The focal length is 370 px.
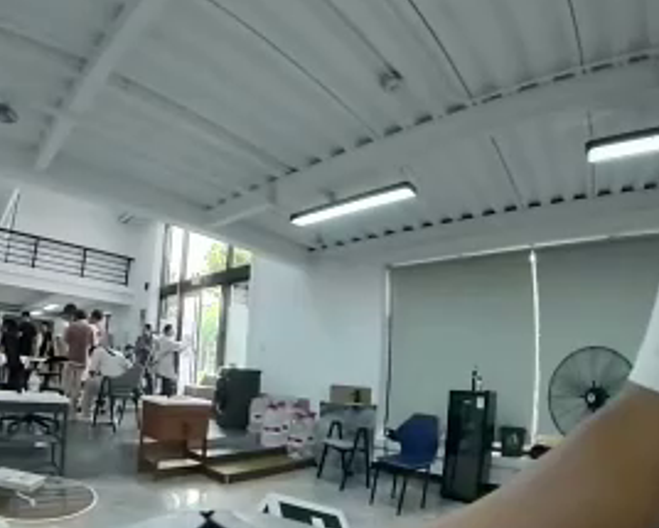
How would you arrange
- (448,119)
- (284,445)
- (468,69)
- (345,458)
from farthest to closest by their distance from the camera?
(284,445) > (345,458) > (448,119) > (468,69)

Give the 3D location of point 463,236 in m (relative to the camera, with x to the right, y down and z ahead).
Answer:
(1.514, -0.322, 4.447)

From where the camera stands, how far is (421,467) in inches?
119.64

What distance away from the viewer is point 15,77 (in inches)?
69.76

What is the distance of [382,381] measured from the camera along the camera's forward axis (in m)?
4.571

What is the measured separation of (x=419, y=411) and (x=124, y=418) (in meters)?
3.562

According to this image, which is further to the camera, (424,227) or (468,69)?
(424,227)

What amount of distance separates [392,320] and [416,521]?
2.550m

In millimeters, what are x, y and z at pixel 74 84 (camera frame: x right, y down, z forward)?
(-1521, -1264, 1978)

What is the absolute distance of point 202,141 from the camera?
2.857 meters

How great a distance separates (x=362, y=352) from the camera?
4.749 metres

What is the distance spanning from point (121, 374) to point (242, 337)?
1874mm

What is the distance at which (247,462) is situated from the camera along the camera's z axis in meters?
3.532

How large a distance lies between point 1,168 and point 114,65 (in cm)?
153.2

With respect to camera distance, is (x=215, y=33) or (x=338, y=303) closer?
(x=215, y=33)

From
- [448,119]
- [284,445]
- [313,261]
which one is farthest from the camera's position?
[313,261]

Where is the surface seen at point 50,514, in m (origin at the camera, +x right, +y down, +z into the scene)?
(-1.063, 1.009, 0.976)

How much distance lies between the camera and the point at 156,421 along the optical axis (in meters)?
2.898

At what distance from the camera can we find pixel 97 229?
477.7 centimetres

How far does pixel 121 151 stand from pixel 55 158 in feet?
2.054

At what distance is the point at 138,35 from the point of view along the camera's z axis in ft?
5.308

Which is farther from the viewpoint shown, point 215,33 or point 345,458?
point 345,458

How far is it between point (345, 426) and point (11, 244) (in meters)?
5.397
